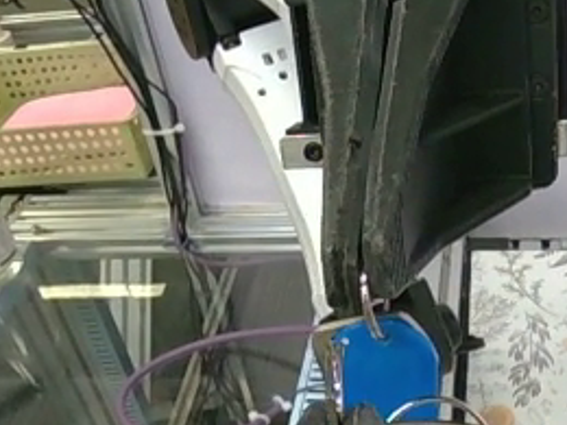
Prompt: Let me know the depth of the point at <511, 88>. [cm]
Response: 20.9 centimeters.

Prompt: Find the distance between the point at <53, 27> and the camera. [cm]
Response: 138.2 centimeters.

Prompt: I want to know how far the point at <223, 312> is from the camera. [cm]
Response: 82.0 centimeters.

Prompt: Depth of the point at <116, 46> minus depth of the point at <435, 29>? [cm]
Response: 63.6 centimeters.

Prompt: What depth does the camera see the point at <450, 225> at? [cm]
Response: 19.7 centimeters.

Prompt: What depth would a depth sensor at the camera report for the point at <336, 20>? [cm]
Response: 18.7 centimeters.

